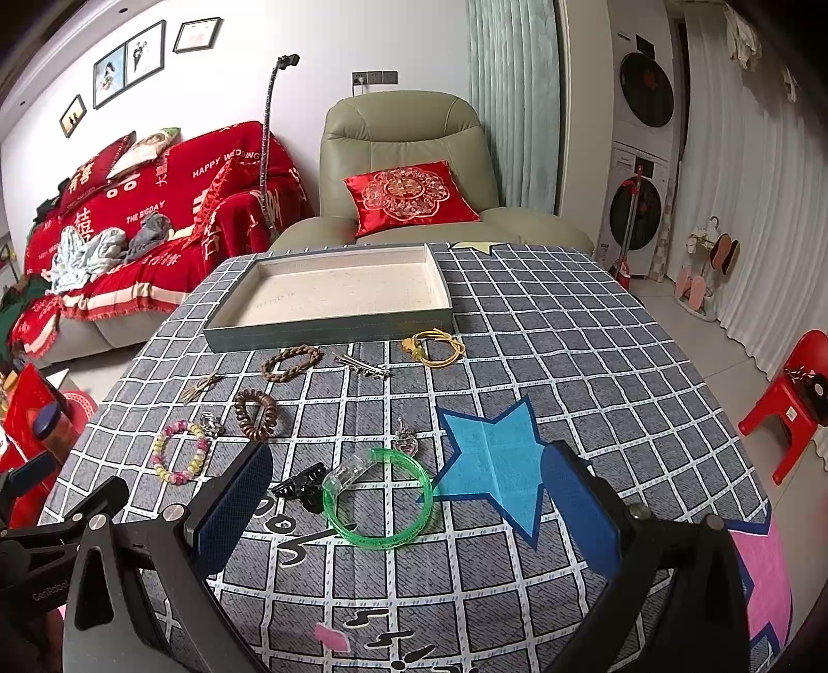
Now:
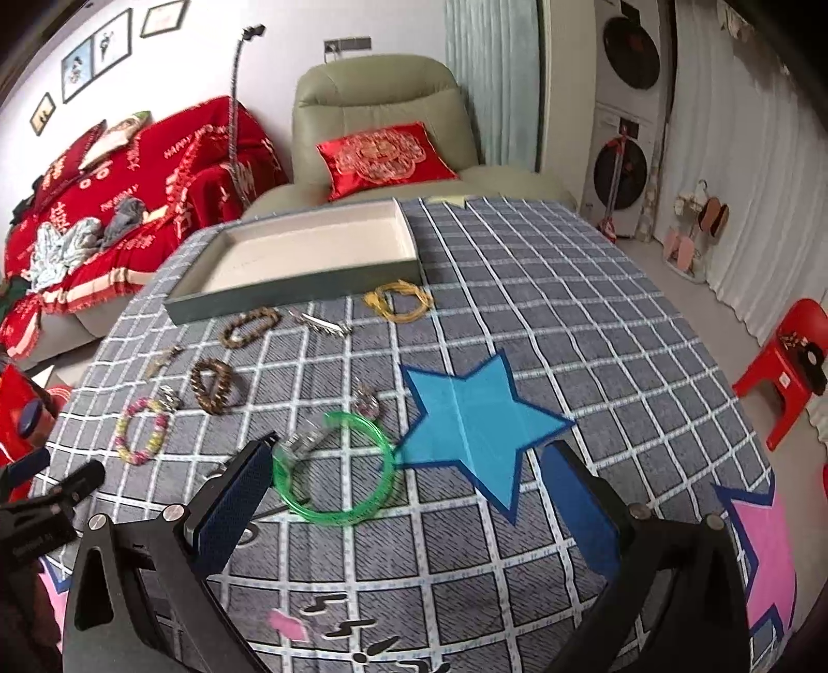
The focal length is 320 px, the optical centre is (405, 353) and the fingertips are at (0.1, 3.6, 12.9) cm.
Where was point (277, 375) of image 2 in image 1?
[321, 411]
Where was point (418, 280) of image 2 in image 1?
[450, 328]
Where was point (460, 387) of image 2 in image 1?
[489, 429]
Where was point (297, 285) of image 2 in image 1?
[337, 325]
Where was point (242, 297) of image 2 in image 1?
[282, 333]
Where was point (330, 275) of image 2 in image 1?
[368, 318]
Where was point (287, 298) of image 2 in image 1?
[327, 337]
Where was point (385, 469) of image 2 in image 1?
[425, 500]
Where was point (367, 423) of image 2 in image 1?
[408, 459]
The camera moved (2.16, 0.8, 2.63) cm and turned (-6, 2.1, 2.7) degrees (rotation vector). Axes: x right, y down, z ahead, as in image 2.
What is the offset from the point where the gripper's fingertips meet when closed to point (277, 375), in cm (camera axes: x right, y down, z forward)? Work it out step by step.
Match in image 1: (321, 411)
Lens distortion: too large to triangulate
Depth by eye: about 24.3 cm
Right of the camera: about -10.3 cm
Down from the camera: about 1.8 cm
From the fingertips = (right, down, depth) - fingertips = (-10.3, 1.8, 24.3) - (0.1, 3.6, 12.9) = (-10.4, -1.8, 11.4) cm
If I closed now, would that point be between the fingertips? no
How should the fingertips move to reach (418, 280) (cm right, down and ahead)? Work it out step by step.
Match in image 1: (450, 328)
Lens distortion: small
With the camera's turn undone = (450, 328) rotated by (6, -2.1, -2.7) degrees = (437, 292)
Disparity in x = 437 - 418 = 19 px
Pixels from centre = 437 - 405 = 32 px
Depth = (focal length * move right - pixels from centre * move ahead) / disparity = (320 * 2.16 - 32 * 2.63) / 19 = (691.2 - 84.16) / 19 = 607.04 / 19 = 31.9 cm
Right of the camera = (x - centre x) * depth / focal length = (418 - 405) * 31.9 / 320 = 1.3 cm
Down from the camera = (y - centre y) * depth / focal length = (280 - 353) * 31.9 / 320 = -7.3 cm
From the fingertips = (right, down, depth) - fingertips = (1.3, -7.3, 31.9) - (0.1, 3.6, 12.9) = (1.2, -10.9, 19.0) cm
If I closed now, would that point be between the fingertips? no
